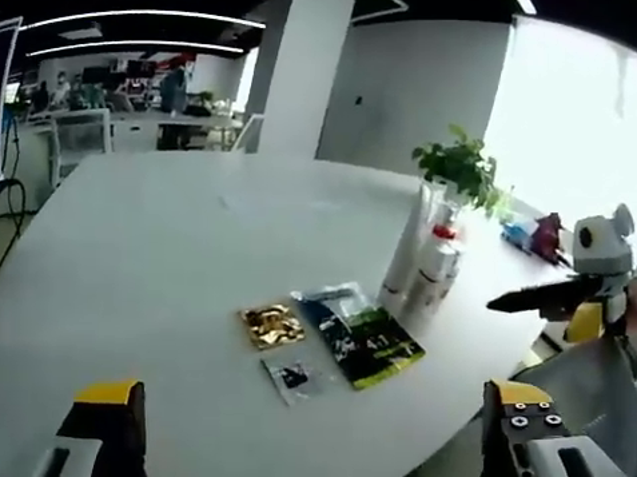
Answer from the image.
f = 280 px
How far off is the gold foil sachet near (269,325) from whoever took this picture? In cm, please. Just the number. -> 31.1
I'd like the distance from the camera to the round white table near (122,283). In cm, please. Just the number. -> 30.0
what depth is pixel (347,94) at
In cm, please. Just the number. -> 345.8
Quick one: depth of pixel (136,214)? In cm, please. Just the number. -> 47.2
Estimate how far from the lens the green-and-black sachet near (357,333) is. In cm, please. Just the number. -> 32.6
